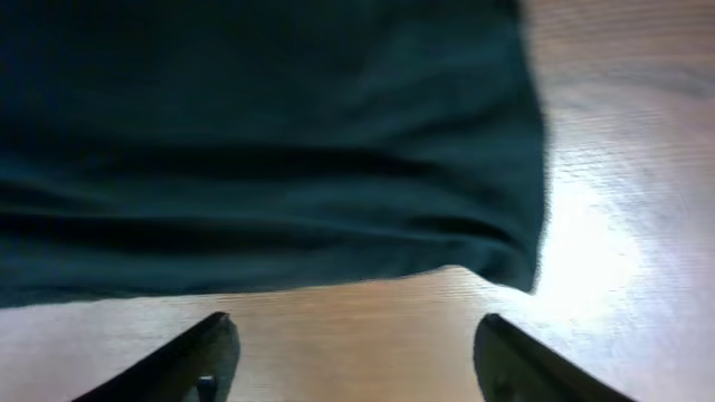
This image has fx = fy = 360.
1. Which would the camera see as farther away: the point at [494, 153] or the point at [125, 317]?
point at [125, 317]
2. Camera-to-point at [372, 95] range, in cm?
14.9
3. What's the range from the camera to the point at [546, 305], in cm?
19.3
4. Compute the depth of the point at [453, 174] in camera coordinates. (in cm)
16.2
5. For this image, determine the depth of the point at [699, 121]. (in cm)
14.5
